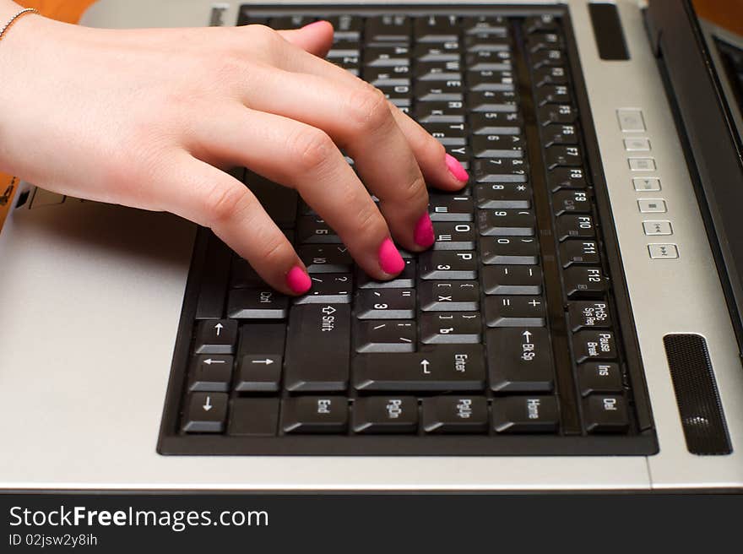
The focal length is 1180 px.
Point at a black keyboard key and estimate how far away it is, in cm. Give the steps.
Location: (421, 370)
Edge pixels: (354, 373), (484, 366)
Span in the image = √((484 - 354)² + (373 - 366)²) = 130 px
Actual span ≈ 3.7 cm
Depth = focal length × actual span / span in the image = 1180 × 3.7 / 130 = 33.6 cm
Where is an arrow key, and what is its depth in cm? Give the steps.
Location: (259, 373)
Edge pixels: (235, 385), (281, 364)
Span in the image = √((281 - 235)² + (385 - 364)²) = 51 px
Actual span ≈ 1.4 cm
Depth = focal length × actual span / span in the image = 1180 × 1.4 / 51 = 32.4 cm
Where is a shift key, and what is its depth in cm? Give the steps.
Location: (317, 348)
Edge pixels: (311, 390), (325, 304)
Span in the image = √((325 - 311)² + (390 - 304)²) = 87 px
Actual span ≈ 2.5 cm
Depth = focal length × actual span / span in the image = 1180 × 2.5 / 87 = 33.9 cm
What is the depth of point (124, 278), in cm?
36.1
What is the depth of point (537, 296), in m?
0.355
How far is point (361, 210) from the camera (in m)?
0.354
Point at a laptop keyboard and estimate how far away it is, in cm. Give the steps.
Location: (452, 300)
Edge pixels: (287, 452), (581, 80)
Span in the image = √((581 - 287)² + (452 - 80)²) = 474 px
Actual span ≈ 14.1 cm
Depth = focal length × actual span / span in the image = 1180 × 14.1 / 474 = 35.1 cm
